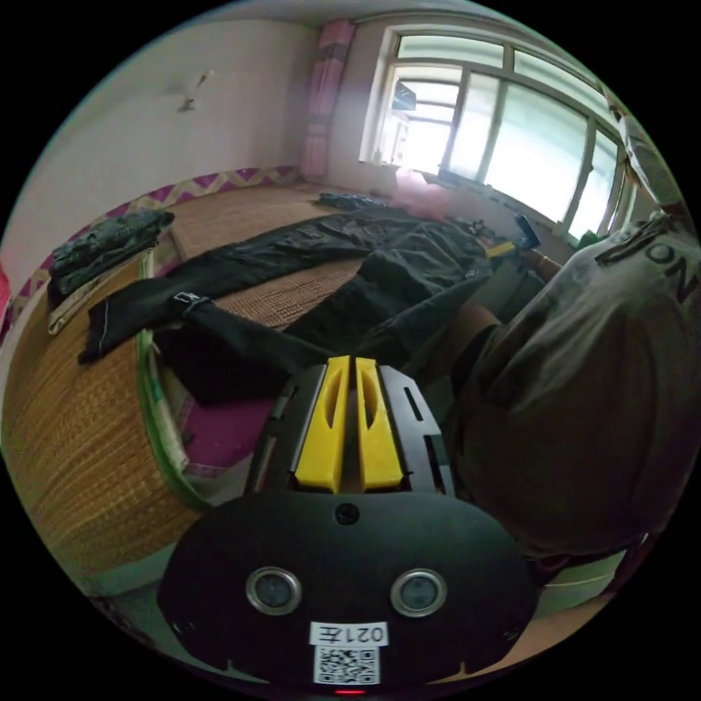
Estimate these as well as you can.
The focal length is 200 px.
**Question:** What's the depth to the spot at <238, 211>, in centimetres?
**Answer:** I'd estimate 98.8 centimetres.

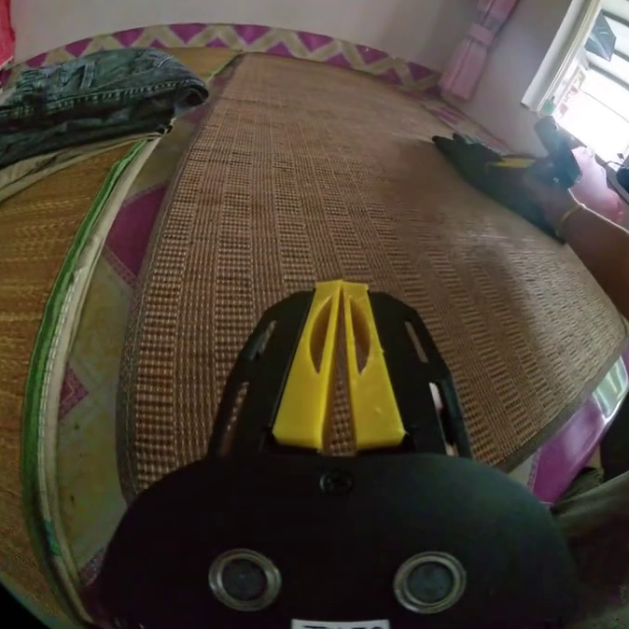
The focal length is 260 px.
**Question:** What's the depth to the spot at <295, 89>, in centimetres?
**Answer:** I'd estimate 83.8 centimetres.

